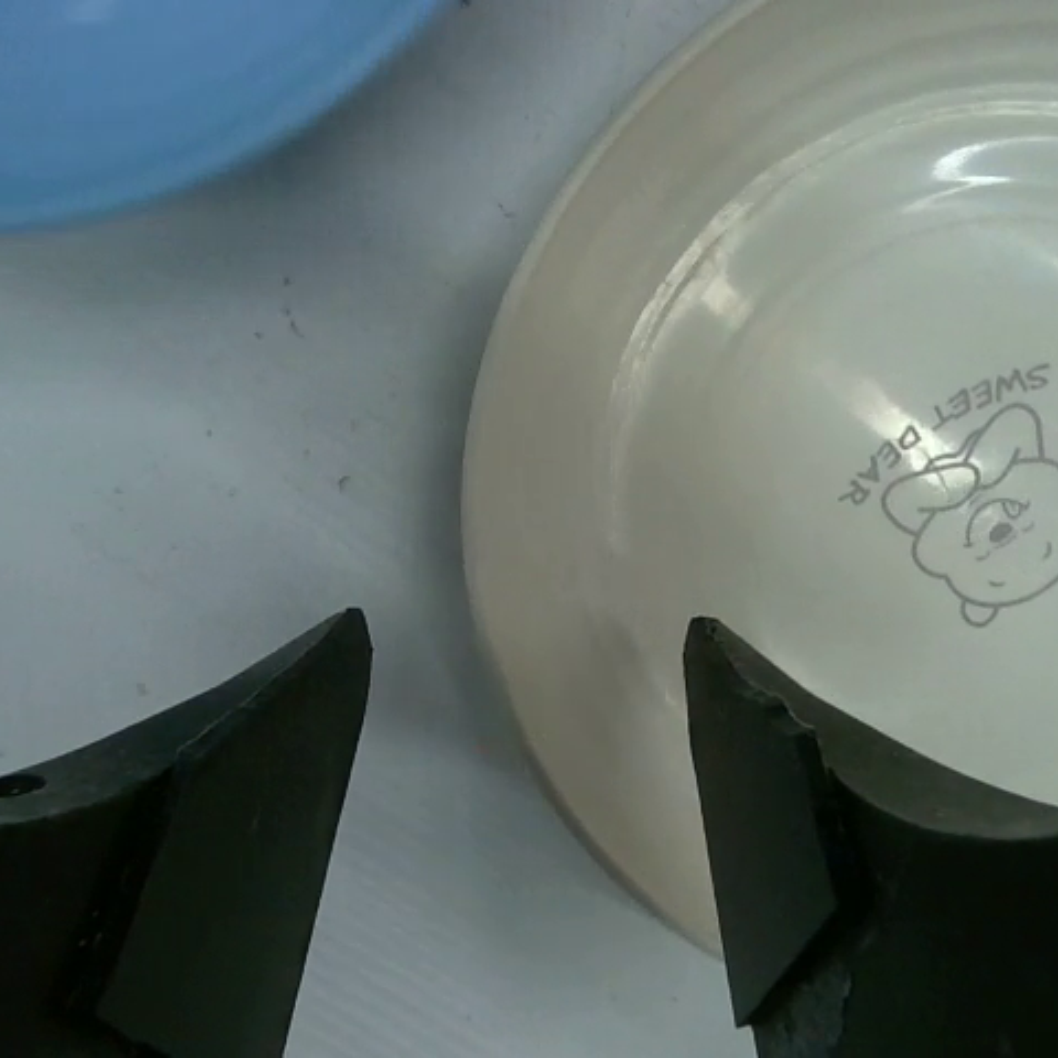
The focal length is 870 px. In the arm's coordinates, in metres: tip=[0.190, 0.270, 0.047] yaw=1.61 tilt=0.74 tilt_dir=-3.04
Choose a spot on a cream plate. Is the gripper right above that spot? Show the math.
Cream plate: pixel (876, 369)
Going straight down, the gripper lands at: (531, 619)
Gap right in the image: about 0.065 m
Gap up in the image: about 0.047 m
Image right, in the arm's axes = (cos(yaw), sin(yaw)) = (cos(1.61), sin(1.61)) = (-0.039, 0.999)
Image up, in the arm's axes = (-sin(yaw), cos(yaw)) = (-0.999, -0.039)
Move = gap right * image right + gap up * image up = 0.065 * (-0.039, 0.999) + 0.047 * (-0.999, -0.039) = (-0.049, 0.063) m
Goal = tip + move = (0.190, 0.270) + (-0.049, 0.063) = (0.141, 0.333) m
Length of the move = sqrt((-0.049)^2 + 0.063^2) = 0.080 m
Lined up (within 0.02 m)? 0.080 >= 0.02, so no
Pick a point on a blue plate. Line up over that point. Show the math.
Blue plate: pixel (3, 111)
Going straight down, the gripper lands at: (531, 619)
Gap right in the image: about -0.101 m
Gap up in the image: about 0.094 m
Image right, in the arm's axes = (cos(yaw), sin(yaw)) = (cos(1.61), sin(1.61)) = (-0.039, 0.999)
Image up, in the arm's axes = (-sin(yaw), cos(yaw)) = (-0.999, -0.039)
Move = gap right * image right + gap up * image up = -0.101 * (-0.039, 0.999) + 0.094 * (-0.999, -0.039) = (-0.090, -0.105) m
Goal = tip + move = (0.190, 0.270) + (-0.090, -0.105) = (0.100, 0.165) m
Length of the move = sqrt((-0.090)^2 + (-0.105)^2) = 0.138 m
Already lined up (within 0.02 m)? 0.138 >= 0.02, so no
